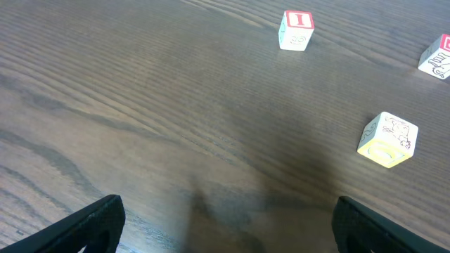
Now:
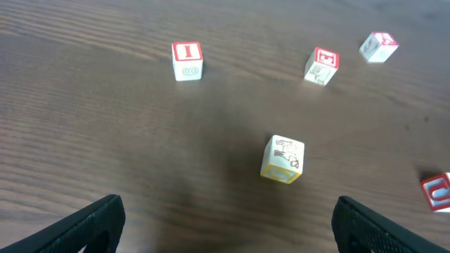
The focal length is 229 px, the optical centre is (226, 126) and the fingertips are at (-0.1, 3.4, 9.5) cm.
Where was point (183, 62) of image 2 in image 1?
[294, 28]
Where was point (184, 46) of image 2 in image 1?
[296, 15]
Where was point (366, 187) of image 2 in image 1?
out of view
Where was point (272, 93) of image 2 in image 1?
[378, 77]
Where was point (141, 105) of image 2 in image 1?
[245, 63]
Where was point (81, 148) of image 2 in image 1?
[191, 90]
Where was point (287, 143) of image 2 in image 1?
[399, 122]
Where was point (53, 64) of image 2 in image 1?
[176, 19]
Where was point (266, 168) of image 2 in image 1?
[367, 143]
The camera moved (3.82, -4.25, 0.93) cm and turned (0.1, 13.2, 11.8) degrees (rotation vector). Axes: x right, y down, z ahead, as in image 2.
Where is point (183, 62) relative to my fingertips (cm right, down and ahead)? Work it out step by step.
Match in image 1: (294, 28)
Lens distortion: small
Corrected for the turn = (294, 28) rotated by (-0.1, -13.2, -11.8) degrees = (219, 25)
Disparity in y = 25 - 62 = -37 px
Pixels from centre = 25 - 126 = -101 px
Depth = (focal length × move down - pixels from centre × move ahead) / disparity = (229 × (-4.25) - (-101) × 0.93) / (-37) = (-973.25 - (-93.93)) / (-37) = -879.32 / (-37) = 23.8 cm
Right of the camera = (x - centre x) × depth / focal length = (183 - 226) × 23.8 / 229 = -4.5 cm
Down from the camera = (y - centre y) × depth / focal length = (62 - 126) × 23.8 / 229 = -6.7 cm
From the fingertips = (right, down, depth) - fingertips = (-4.5, -6.7, 23.8) - (-0.1, 3.4, 9.5) = (-4.4, -10.1, 14.3) cm
Would the fingertips close on that exact spot? no
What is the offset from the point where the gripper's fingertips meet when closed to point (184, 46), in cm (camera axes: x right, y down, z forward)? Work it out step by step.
Match in image 1: (296, 15)
Lens distortion: small
Corrected for the turn = (296, 15) rotated by (-0.1, -13.2, -11.8) degrees = (219, 13)
Disparity in x = 219 - 184 = 35 px
Pixels from centre = 219 - 226 = -7 px
Depth = (focal length × move right - pixels from centre × move ahead) / disparity = (229 × 3.82 - (-7) × 0.93) / 35 = (874.78 - (-6.51)) / 35 = 881.29 / 35 = 25.2 cm
Right of the camera = (x - centre x) × depth / focal length = (184 - 226) × 25.2 / 229 = -4.6 cm
Down from the camera = (y - centre y) × depth / focal length = (46 - 126) × 25.2 / 229 = -8.8 cm
From the fingertips = (right, down, depth) - fingertips = (-4.6, -8.8, 25.2) - (-0.1, 3.4, 9.5) = (-4.5, -12.2, 15.7) cm
Would the fingertips close on that exact spot? no
